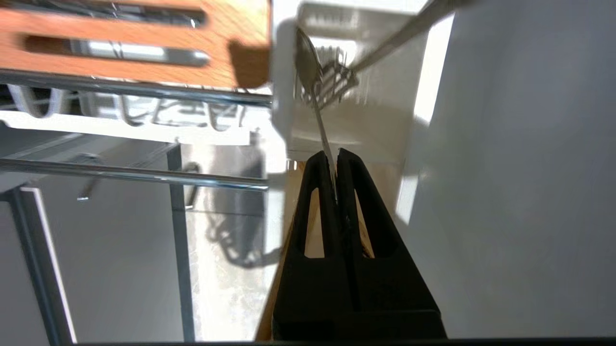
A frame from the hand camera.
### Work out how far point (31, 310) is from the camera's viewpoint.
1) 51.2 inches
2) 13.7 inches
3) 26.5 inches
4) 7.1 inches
2

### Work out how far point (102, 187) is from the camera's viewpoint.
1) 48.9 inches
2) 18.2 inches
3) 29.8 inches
2

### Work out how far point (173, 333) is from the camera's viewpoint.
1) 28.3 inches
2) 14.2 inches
1

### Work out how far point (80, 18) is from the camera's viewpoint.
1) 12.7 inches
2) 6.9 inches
2

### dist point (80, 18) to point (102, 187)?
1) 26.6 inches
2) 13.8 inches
2

